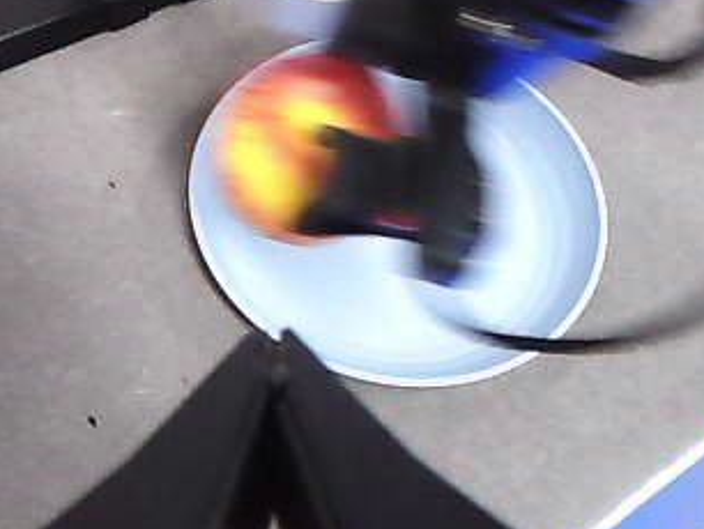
How far apart are the apple @ (300, 148) and the point at (580, 336) in real space, point to point?
approximately 8.2 in

how far past the apple @ (300, 148) is the point at (70, 242), depth-wise
approximately 5.7 in

In this image, is the point at (698, 371) over 35 in away from the camera? Write 1 for yes and 0 for no.
0

The point at (327, 518) is how far from the camera?
approximately 3.5 in

